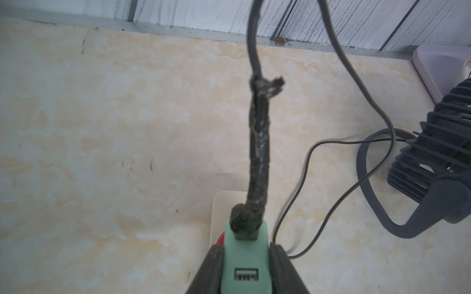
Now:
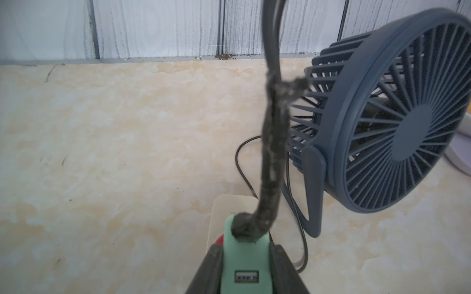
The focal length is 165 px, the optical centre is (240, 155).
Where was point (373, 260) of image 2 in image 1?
[431, 252]
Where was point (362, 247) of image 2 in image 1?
[423, 242]
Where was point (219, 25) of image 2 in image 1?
[286, 4]
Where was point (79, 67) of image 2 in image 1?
[122, 35]
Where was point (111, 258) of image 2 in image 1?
hidden
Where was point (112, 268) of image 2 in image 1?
hidden
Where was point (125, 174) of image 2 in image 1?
[221, 181]
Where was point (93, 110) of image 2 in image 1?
[160, 100]
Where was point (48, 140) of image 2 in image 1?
[118, 137]
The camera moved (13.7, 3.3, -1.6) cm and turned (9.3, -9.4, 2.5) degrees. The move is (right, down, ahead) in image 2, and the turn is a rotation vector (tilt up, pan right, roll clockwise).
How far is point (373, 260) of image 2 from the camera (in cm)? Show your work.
In image 1: (431, 252)
Lens distortion: small, but non-square pixels can throw off triangulation
Depth by eye ≈ 15.2 cm
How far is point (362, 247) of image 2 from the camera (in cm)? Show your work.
In image 1: (423, 242)
Lens distortion: small, but non-square pixels can throw off triangulation
Depth by eye ≈ 15.7 cm
